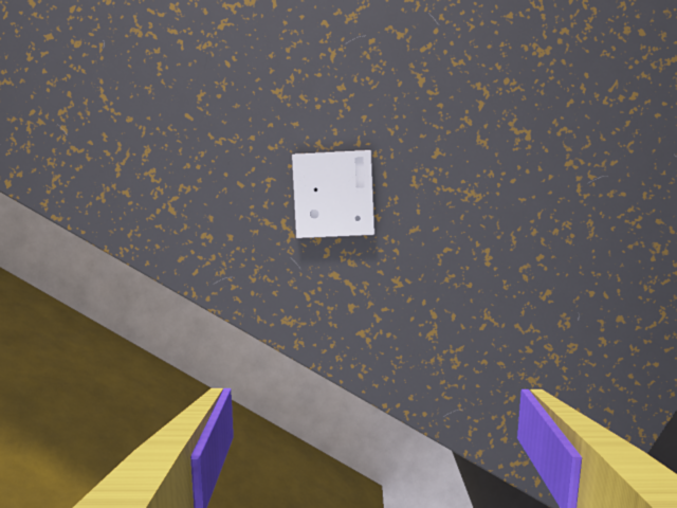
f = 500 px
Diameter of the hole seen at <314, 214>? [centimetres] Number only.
0.8
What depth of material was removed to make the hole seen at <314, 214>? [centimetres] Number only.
0.4
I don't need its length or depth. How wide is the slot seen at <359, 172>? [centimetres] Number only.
0.7
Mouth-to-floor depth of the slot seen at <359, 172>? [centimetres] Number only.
0.3
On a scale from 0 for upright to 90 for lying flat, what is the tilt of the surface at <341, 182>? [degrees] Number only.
90
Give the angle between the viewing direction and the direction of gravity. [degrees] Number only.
5
